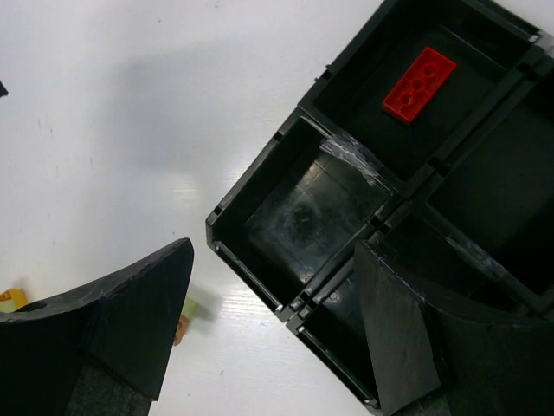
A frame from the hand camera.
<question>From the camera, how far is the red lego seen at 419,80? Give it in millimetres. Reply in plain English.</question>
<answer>Seen from the camera, the red lego seen at 419,80 lies at a depth of 309 mm.</answer>
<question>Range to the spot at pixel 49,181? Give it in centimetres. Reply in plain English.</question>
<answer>Relative to the camera, the spot at pixel 49,181 sits at a depth of 48.6 cm.</answer>
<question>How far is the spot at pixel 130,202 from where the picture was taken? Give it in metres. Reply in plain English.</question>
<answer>From the viewpoint of this photo, the spot at pixel 130,202 is 0.443 m away.</answer>
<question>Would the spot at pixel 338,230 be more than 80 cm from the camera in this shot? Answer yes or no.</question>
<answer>no</answer>
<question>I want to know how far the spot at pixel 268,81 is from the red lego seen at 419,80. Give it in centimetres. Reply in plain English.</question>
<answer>From the spot at pixel 268,81 to the red lego seen at 419,80 it is 16.1 cm.</answer>
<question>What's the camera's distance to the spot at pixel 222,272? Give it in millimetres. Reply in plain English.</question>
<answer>The distance between the lens and the spot at pixel 222,272 is 404 mm.</answer>
